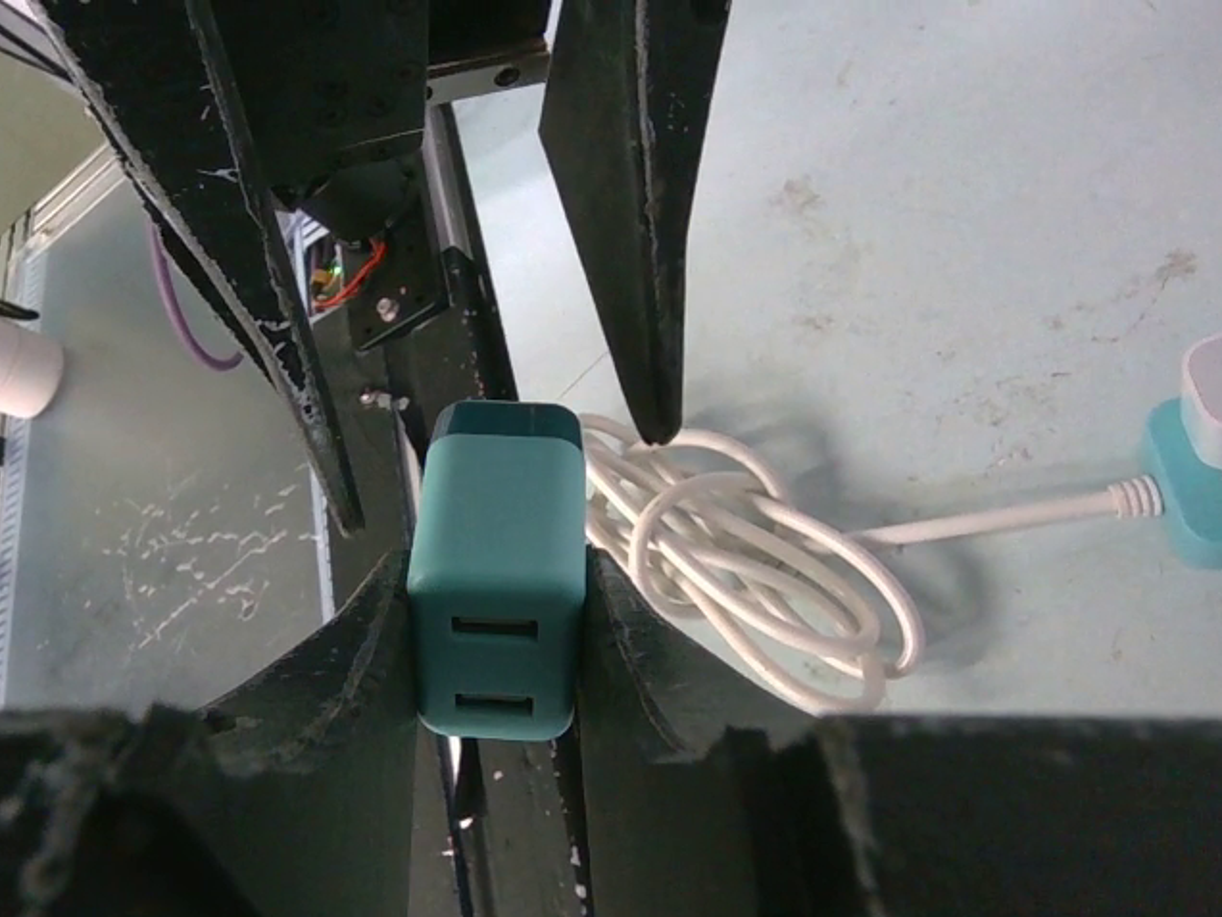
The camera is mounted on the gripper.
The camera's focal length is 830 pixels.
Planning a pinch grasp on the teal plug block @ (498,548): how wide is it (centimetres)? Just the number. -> 2.5
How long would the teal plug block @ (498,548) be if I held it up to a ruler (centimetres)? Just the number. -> 5.5
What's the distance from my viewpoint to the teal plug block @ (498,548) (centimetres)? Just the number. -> 12.0
